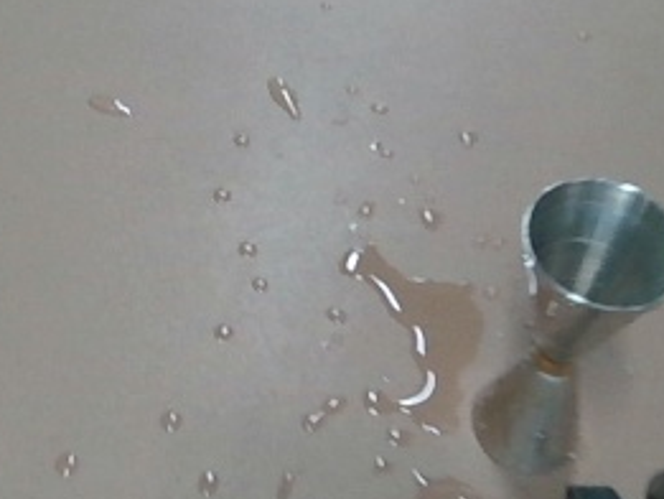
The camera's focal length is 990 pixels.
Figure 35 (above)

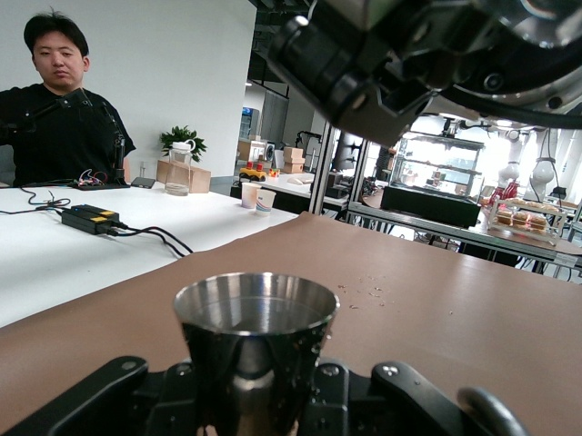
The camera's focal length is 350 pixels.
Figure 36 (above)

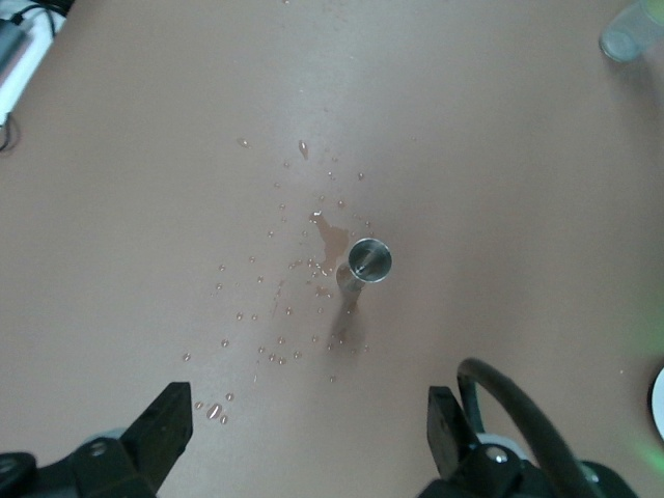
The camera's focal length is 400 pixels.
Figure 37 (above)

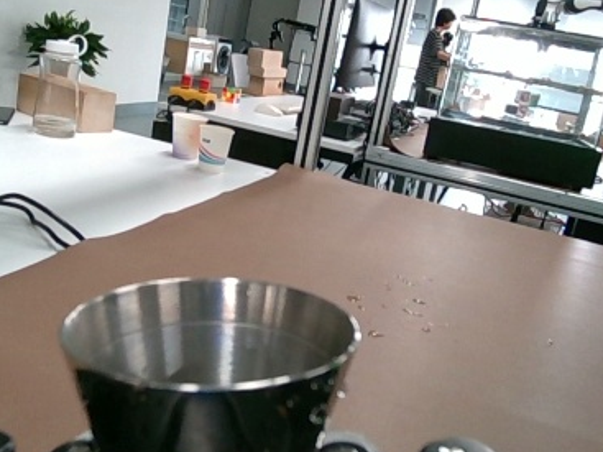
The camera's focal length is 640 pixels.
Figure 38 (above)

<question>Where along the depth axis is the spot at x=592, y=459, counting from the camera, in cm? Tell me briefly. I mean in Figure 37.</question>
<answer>53.7 cm or so.</answer>
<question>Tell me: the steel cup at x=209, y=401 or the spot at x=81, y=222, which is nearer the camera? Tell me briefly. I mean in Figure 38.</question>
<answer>The steel cup at x=209, y=401 is closer.</answer>
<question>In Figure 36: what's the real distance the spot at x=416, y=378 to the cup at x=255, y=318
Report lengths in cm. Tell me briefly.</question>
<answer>About 6.1 cm apart.</answer>
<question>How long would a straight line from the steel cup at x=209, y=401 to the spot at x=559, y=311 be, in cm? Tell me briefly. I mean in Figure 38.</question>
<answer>It comes to 80.0 cm.</answer>
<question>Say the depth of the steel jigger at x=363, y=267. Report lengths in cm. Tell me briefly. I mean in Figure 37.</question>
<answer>It's roughly 44.5 cm from the lens.</answer>
